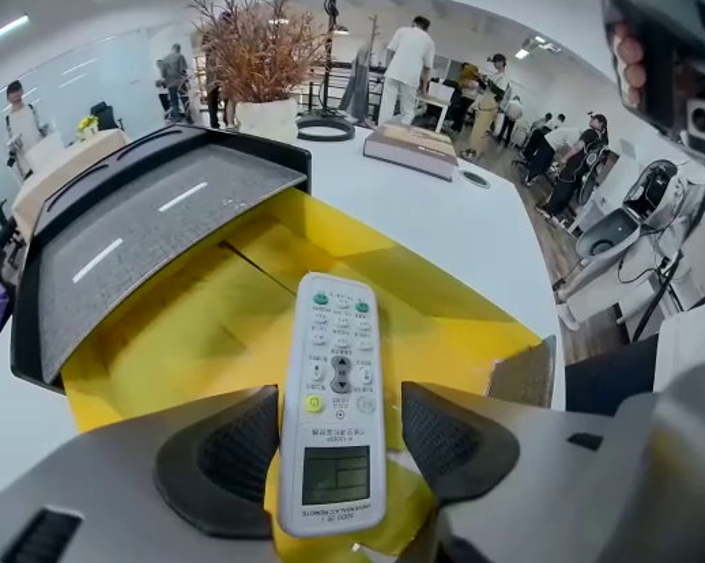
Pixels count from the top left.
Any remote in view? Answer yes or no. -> Yes
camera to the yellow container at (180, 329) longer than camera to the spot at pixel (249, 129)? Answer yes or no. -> No
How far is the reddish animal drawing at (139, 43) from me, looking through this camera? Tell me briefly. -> I can't answer that: there isn't a reddish animal drawing in the photo.
